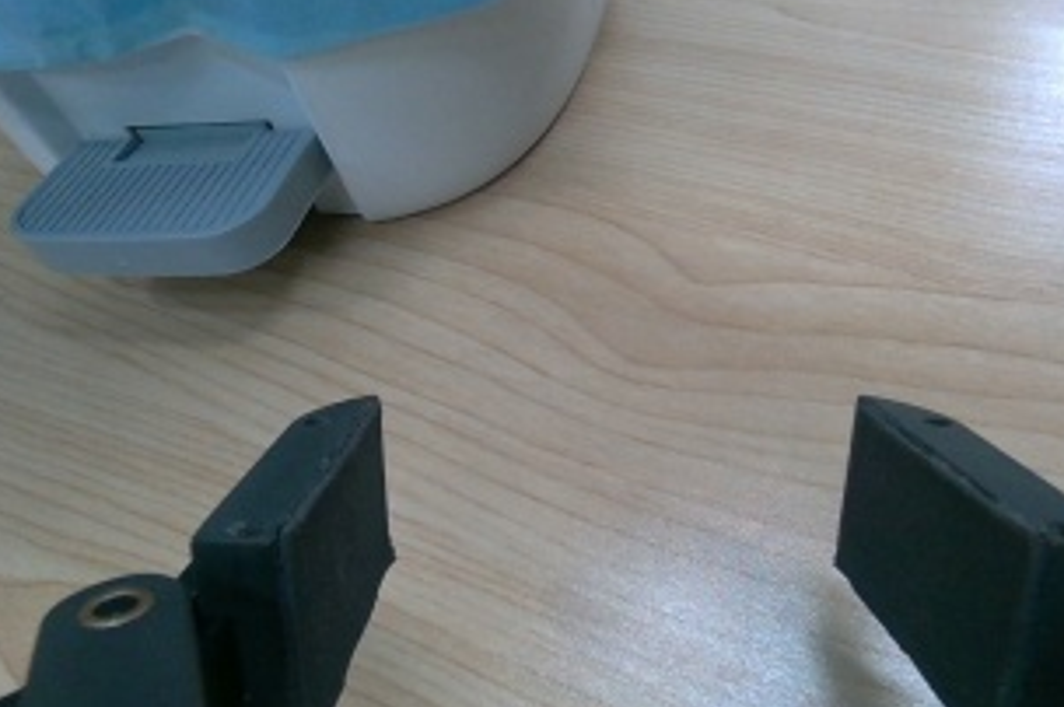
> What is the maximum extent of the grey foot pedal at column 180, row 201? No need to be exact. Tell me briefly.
It's 7 cm long.
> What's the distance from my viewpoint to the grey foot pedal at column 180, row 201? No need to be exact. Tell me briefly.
About 16 cm.
